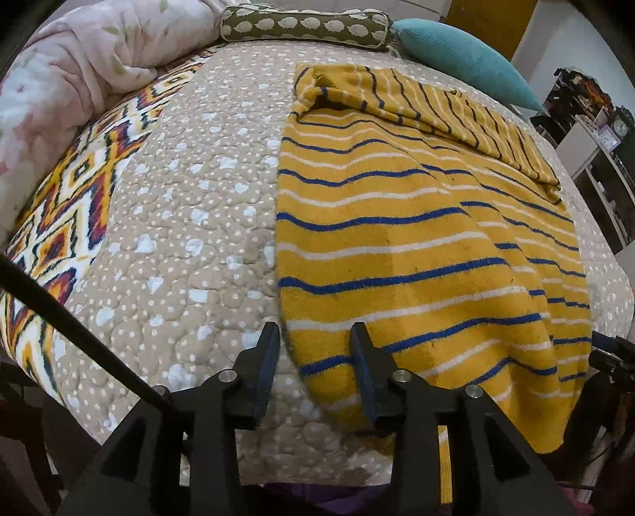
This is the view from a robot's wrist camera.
- point-to-point distance the surface at column 189, row 185–the surface at column 333, row 296: 14.8 cm.
- the beige dotted quilt at column 190, row 222 depth (from camera): 16.2 cm.
- the surface at column 333, row 296 depth estimate: 13.9 cm.
- est. distance the beige dotted quilt at column 190, row 222 to the surface at column 314, row 161: 11.2 cm.
- camera depth of the surface at column 359, row 362: 9.9 cm.
- depth at the surface at column 189, row 185: 17.7 cm.
